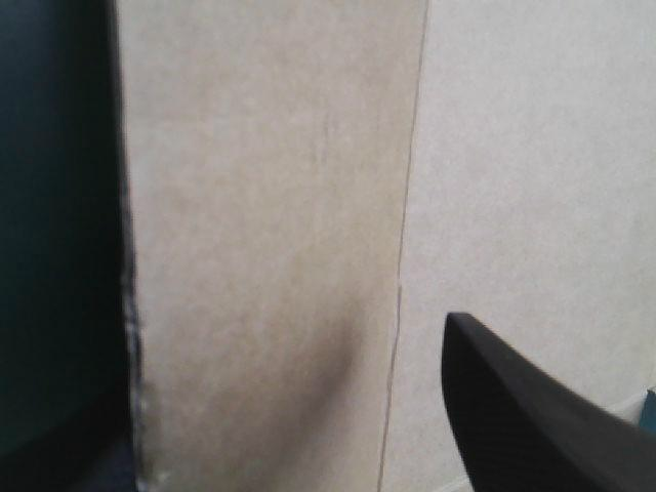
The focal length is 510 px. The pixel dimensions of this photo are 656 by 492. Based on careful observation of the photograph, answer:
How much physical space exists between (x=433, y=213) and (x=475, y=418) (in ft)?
0.239

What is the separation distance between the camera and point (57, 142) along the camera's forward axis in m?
0.103

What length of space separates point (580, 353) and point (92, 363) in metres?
0.199

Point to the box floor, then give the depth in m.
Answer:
(533, 154), 0.174 m

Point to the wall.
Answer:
[268,257]

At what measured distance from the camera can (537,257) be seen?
0.192 meters

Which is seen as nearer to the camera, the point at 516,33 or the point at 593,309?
the point at 516,33

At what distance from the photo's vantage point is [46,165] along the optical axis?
0.339 ft

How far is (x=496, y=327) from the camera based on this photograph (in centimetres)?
19.1

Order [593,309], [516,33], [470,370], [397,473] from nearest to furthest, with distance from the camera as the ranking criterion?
[470,370] → [516,33] → [397,473] → [593,309]

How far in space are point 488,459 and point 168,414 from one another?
2.27 inches

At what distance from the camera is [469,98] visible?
0.503 feet

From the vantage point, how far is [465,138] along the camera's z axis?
157 millimetres

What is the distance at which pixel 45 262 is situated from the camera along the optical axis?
0.109 metres

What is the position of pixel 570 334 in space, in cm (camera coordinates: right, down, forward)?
(10.5, 4.9, 21.8)

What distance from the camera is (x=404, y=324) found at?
167 millimetres

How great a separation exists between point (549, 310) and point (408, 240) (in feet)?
0.281

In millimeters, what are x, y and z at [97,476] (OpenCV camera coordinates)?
(-27, 31, 62)

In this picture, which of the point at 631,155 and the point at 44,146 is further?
the point at 631,155
